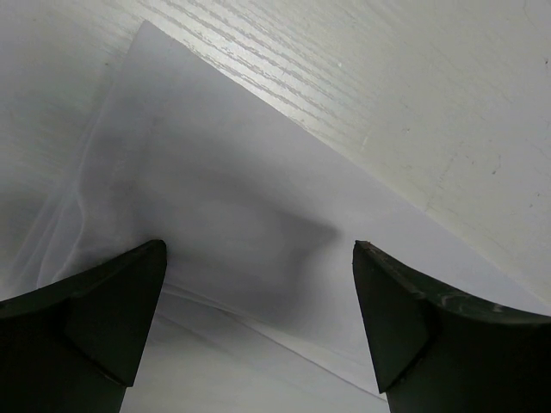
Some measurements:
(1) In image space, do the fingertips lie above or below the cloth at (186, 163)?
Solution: below
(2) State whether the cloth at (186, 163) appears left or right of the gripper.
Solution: left
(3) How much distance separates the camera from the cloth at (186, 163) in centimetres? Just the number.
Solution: 14
